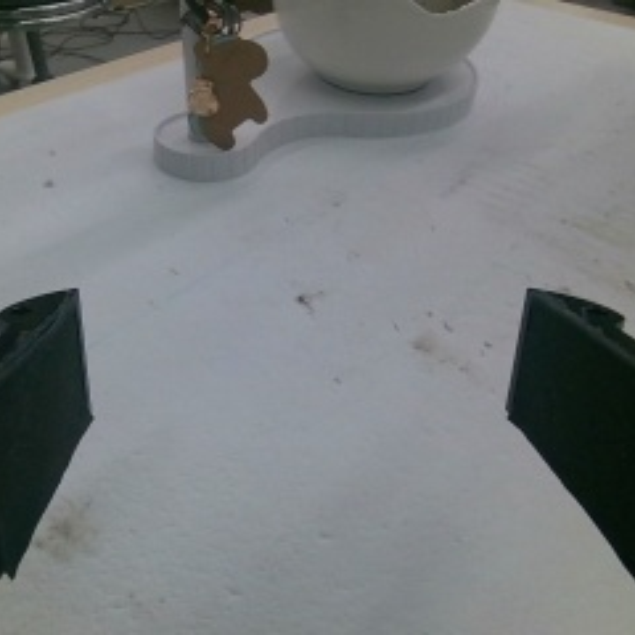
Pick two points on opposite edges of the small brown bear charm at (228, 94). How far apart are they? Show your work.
True size ≈ 5.4 cm
Endpoints: (228, 38), (228, 149)
Apparent size = 149 - 38 = 111 px
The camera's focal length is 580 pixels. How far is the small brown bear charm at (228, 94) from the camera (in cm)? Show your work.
Distance from the camera = focal length × true size / apparent size = 580 × 5.4 / 111 = 28.2 cm
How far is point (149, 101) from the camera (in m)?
0.382
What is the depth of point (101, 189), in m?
0.300
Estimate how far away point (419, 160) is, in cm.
33.1
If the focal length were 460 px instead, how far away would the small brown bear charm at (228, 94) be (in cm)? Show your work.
Distance from the camera = focal length × true size / apparent size = 460 × 5.4 / 111 = 22.4 cm
